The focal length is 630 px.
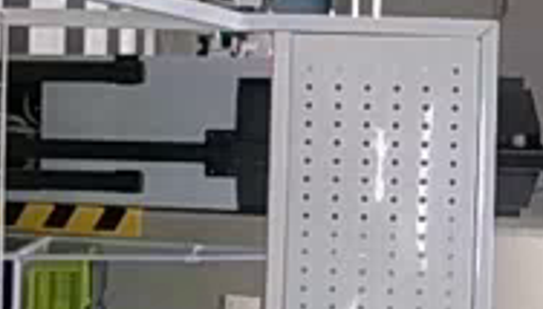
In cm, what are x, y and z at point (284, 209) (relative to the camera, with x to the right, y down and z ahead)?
(1.0, 4.8, 56.0)

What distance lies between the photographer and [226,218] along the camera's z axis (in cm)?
226.1

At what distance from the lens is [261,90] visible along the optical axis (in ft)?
5.075

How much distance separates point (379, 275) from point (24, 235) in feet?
6.196

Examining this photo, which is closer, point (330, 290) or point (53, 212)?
point (330, 290)

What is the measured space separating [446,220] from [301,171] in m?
0.133

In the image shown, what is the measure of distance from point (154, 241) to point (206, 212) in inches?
8.40

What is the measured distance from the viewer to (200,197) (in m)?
2.244

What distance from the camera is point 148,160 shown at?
1463 millimetres

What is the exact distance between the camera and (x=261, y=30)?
0.552 m

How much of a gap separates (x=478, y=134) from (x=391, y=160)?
0.257 feet

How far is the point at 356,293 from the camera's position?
1.864 feet

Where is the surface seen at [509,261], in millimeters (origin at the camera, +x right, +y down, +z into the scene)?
(801, 359, 2234)

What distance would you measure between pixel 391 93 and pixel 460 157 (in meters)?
0.082

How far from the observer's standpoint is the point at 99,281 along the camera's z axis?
82.12 inches

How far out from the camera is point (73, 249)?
212.7 centimetres

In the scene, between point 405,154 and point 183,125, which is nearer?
point 405,154

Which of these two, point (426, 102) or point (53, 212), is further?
point (53, 212)

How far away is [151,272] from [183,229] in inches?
7.56

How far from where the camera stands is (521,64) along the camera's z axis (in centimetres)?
381.1

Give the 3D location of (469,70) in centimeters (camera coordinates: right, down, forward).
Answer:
(17.1, -7.4, 56.2)
